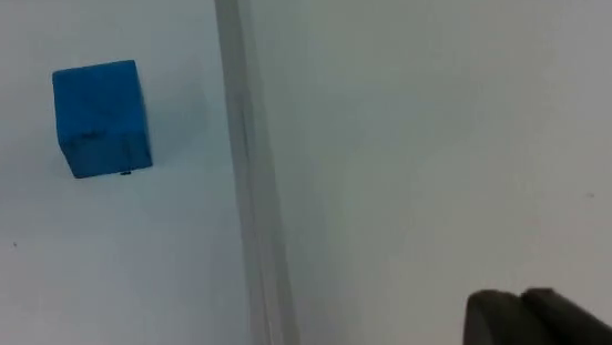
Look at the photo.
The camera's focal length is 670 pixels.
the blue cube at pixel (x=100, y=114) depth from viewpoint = 39 centimetres
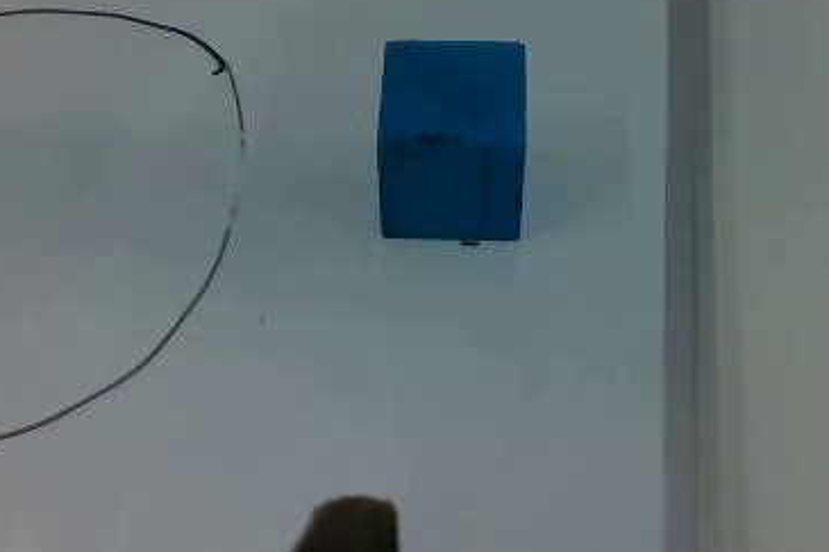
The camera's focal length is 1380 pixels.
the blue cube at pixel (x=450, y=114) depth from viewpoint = 46 centimetres
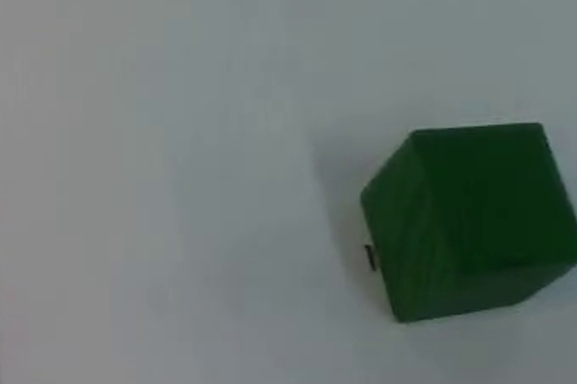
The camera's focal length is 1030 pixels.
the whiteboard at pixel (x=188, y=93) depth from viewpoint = 36 centimetres
